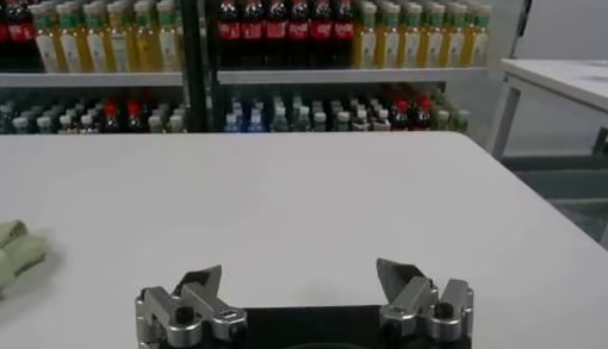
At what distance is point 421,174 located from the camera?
0.48m

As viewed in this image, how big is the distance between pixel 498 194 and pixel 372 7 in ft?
3.09

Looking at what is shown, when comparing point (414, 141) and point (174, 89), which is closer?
point (414, 141)

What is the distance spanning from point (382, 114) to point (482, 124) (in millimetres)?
392

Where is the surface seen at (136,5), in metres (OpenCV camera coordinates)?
(-0.506, -0.510, 1.167)

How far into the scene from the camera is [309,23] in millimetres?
1225

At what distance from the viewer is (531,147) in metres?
2.19

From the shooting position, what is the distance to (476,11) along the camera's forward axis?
1.25 metres

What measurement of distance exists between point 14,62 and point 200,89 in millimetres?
593

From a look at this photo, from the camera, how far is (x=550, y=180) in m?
2.16

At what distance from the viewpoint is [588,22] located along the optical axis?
6.121ft

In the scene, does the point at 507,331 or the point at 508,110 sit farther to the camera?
the point at 508,110

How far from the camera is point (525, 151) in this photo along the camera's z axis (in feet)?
7.23

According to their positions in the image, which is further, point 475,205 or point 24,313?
point 475,205

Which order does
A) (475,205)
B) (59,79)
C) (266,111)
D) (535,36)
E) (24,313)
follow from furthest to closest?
(535,36)
(266,111)
(59,79)
(475,205)
(24,313)

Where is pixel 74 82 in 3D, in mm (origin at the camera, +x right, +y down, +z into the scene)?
(-707, -282, 1180)

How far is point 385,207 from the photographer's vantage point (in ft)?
1.36

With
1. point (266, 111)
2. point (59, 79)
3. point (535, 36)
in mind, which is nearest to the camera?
point (59, 79)

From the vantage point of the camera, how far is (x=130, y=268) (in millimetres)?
318

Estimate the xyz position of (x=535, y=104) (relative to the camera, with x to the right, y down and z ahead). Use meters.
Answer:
(1.207, -0.365, 2.069)

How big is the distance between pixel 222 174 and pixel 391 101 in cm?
106.8

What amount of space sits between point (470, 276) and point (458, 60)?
3.755 feet

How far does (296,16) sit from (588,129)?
1850 mm
